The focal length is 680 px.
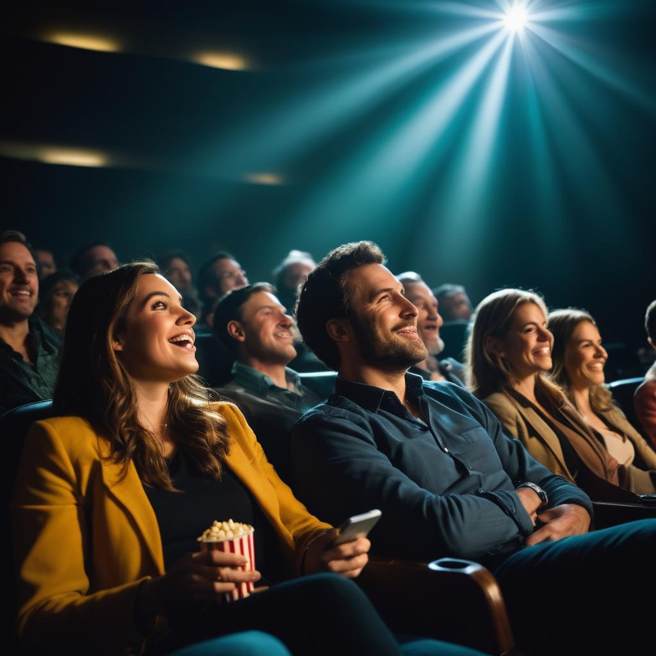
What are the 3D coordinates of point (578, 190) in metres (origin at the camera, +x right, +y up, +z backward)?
(1.87, 1.03, -5.12)

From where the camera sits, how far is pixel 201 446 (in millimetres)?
1283

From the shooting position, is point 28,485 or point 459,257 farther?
point 459,257

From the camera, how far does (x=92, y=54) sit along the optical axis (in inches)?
184

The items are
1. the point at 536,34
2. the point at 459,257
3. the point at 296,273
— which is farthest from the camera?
the point at 459,257

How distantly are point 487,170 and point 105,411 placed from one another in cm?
482

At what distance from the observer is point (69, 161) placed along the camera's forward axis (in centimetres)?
512

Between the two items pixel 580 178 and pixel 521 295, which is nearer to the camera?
pixel 521 295

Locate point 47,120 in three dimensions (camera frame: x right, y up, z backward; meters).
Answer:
(-1.98, 1.47, -4.82)

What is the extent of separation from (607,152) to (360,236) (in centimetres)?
213

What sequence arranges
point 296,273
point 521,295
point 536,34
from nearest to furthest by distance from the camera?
point 521,295 → point 296,273 → point 536,34

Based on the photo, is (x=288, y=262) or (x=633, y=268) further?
(x=633, y=268)

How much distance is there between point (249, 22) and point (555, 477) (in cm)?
403

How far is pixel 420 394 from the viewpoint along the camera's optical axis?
1.63m

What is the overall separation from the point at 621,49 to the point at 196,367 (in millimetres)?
4274

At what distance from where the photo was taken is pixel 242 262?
588 cm

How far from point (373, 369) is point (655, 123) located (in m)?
4.00

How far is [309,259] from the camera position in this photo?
4254mm

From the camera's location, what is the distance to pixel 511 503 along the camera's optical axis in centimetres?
138

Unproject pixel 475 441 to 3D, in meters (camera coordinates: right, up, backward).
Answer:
(0.34, -0.26, -1.58)

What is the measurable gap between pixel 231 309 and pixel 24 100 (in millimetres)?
3033

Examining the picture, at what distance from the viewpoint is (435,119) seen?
5.61 metres

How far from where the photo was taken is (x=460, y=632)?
1099mm
